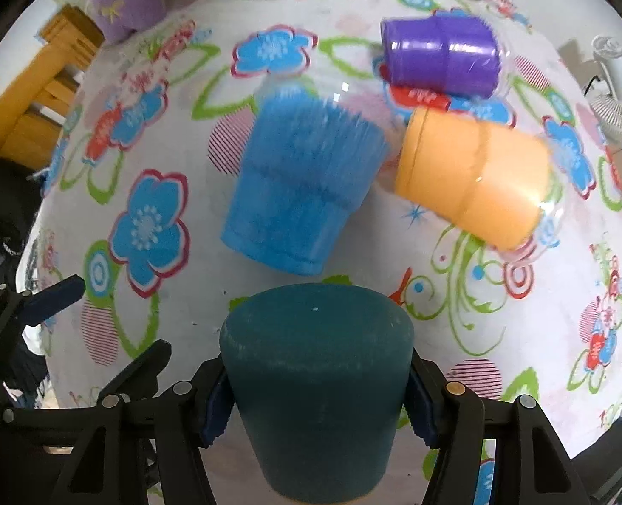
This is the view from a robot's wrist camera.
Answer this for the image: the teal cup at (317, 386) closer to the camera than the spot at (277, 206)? yes
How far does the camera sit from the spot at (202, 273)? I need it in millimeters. It's roughly 160 millimeters from the lens.
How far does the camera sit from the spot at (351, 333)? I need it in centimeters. Looks like 7.3 centimeters.
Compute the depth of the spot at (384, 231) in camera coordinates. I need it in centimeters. The camera is 15.1 centimeters from the spot at (384, 231).
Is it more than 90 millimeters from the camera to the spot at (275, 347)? no
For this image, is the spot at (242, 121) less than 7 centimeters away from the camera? no
